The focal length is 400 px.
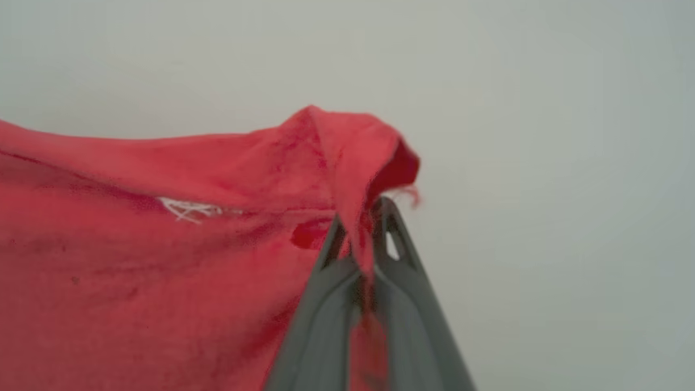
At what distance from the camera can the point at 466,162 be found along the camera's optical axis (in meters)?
0.383

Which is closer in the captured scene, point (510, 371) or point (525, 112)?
point (525, 112)

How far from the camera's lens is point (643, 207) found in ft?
1.188

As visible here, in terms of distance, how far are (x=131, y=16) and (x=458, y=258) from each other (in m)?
0.409

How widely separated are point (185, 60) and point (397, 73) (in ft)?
0.695

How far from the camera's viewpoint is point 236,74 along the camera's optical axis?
0.395 meters

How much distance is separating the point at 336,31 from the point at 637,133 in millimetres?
289

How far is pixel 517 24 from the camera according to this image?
33.7cm

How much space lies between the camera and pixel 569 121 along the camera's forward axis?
0.353m

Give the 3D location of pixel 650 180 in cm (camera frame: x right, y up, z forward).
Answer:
(28.1, 1.4, 35.3)

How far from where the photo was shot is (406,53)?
362 millimetres

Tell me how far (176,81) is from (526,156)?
1.168 ft

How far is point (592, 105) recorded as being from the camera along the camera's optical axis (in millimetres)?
344

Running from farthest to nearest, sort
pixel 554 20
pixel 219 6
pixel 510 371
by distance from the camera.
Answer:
pixel 510 371, pixel 219 6, pixel 554 20

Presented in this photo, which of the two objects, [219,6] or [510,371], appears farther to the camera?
[510,371]

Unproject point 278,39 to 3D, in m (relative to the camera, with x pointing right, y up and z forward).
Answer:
(-0.065, 0.149, 0.377)

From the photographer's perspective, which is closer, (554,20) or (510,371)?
(554,20)

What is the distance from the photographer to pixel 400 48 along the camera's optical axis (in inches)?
14.21

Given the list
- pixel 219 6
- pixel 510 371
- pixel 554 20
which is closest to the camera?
pixel 554 20

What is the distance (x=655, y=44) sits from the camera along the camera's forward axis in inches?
12.54

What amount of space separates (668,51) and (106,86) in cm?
53.7

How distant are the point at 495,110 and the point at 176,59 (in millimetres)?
316

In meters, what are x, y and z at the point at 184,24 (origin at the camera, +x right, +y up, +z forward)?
(-0.159, 0.167, 0.387)
